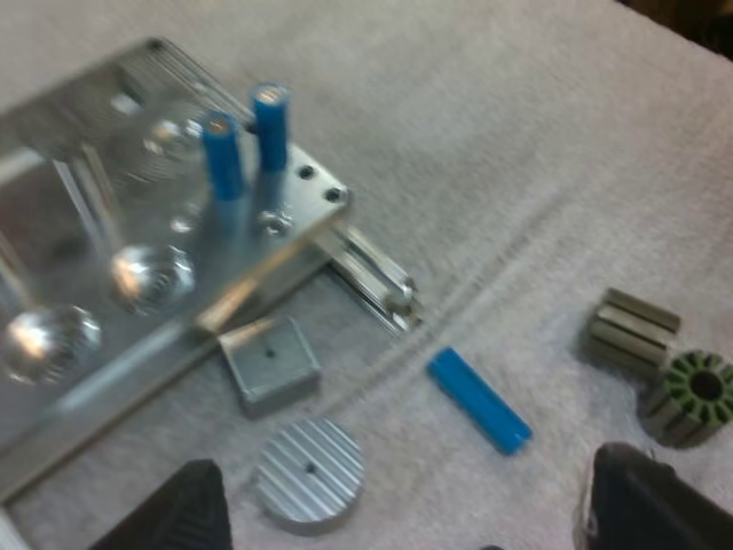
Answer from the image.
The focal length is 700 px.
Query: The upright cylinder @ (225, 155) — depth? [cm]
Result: 34.5 cm
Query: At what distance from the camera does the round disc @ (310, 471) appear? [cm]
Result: 32.4 cm
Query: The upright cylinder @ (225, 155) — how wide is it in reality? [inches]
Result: 0.6 in
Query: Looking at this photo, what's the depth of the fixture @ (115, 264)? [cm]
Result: 34.7 cm
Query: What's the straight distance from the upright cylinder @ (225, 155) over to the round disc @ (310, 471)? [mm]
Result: 158 mm
